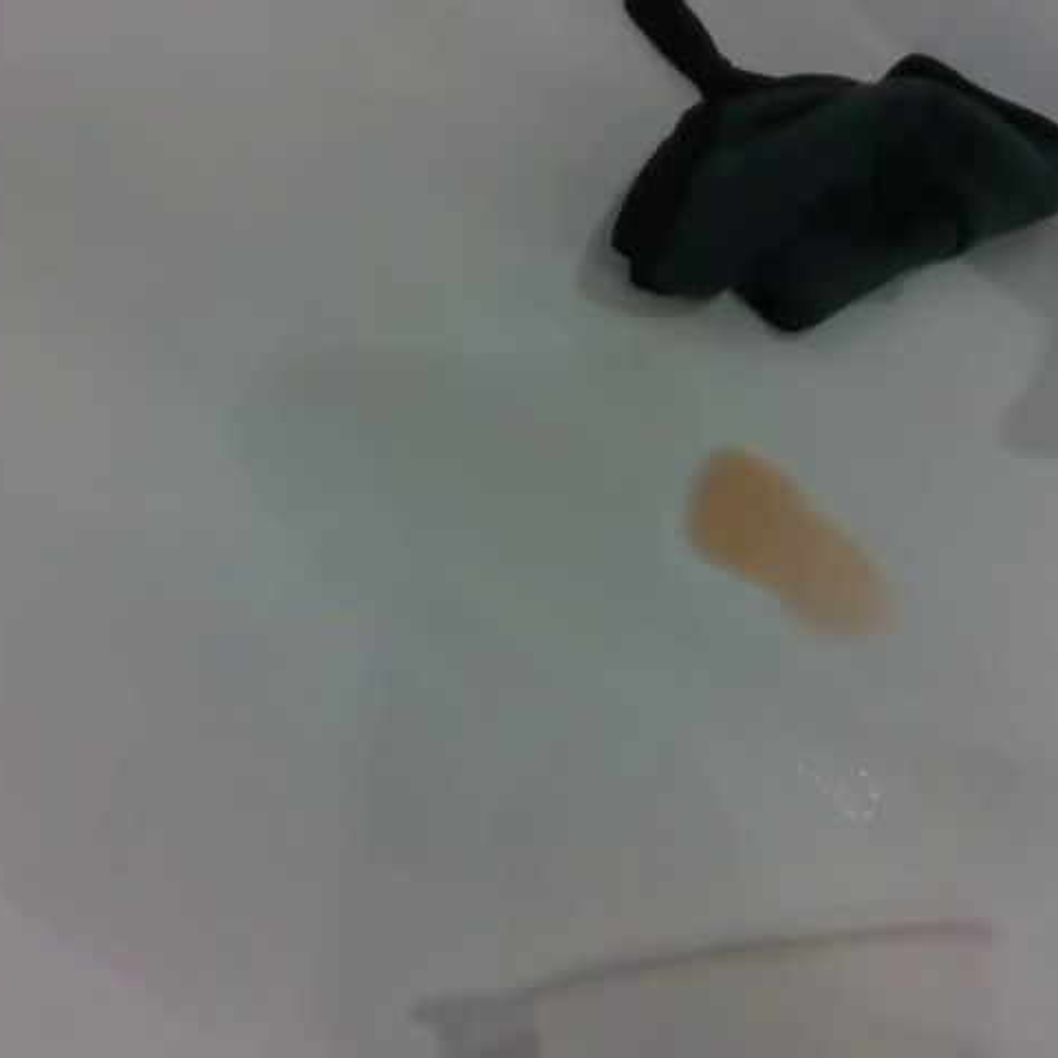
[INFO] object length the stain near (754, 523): 4.9 centimeters
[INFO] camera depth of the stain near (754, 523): 29.6 centimeters
